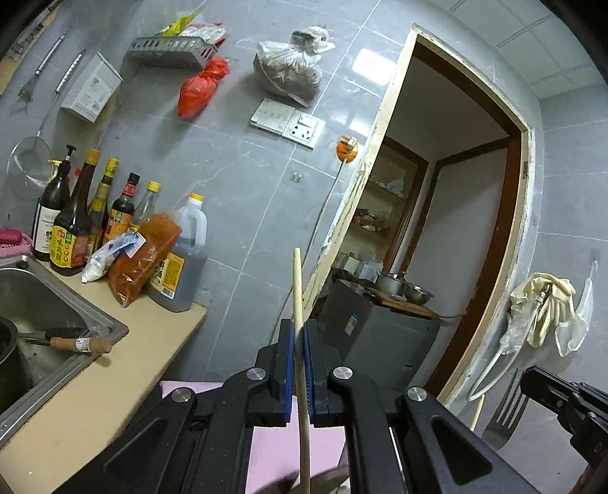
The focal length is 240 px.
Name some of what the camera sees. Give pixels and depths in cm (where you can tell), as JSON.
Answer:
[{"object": "fork", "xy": [506, 411]}, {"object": "upright chopstick", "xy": [299, 301], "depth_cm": 13.2}]

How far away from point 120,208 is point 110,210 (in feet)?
0.292

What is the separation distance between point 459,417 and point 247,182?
1.191 metres

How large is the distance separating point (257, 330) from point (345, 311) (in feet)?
2.337

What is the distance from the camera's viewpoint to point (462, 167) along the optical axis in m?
1.430

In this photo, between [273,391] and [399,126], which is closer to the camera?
[273,391]

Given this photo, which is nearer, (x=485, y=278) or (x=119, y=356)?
(x=119, y=356)

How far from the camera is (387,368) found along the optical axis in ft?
3.454

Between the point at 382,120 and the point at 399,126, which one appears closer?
the point at 382,120

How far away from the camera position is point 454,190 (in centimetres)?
146.1

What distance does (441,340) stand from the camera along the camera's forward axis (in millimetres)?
1070

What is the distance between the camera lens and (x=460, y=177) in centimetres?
143.4

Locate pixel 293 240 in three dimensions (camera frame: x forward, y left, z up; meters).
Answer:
(0.576, 0.026, 0.016)

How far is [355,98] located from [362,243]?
1563 mm

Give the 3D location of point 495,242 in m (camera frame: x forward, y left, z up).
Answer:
(0.798, -0.823, 0.040)

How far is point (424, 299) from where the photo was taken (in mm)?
1196

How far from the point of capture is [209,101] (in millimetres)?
520

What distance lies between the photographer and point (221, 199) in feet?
1.791
